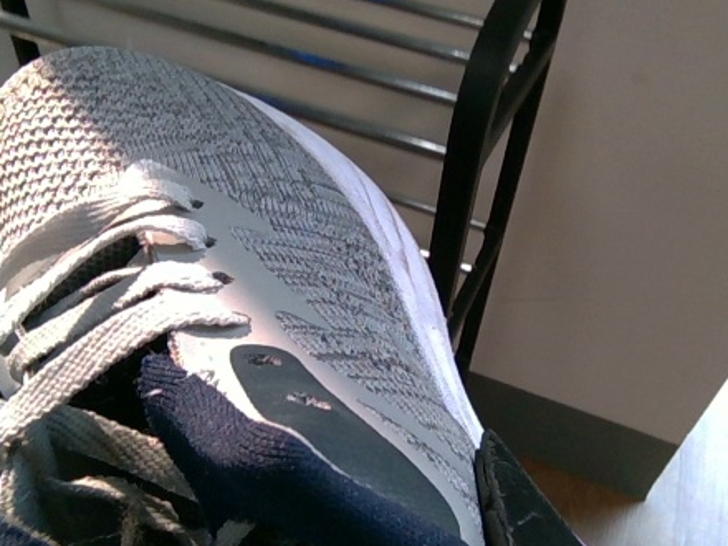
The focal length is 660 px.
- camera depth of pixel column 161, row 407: 3.4 inches
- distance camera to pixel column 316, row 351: 4.0 inches
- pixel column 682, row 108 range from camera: 17.6 inches
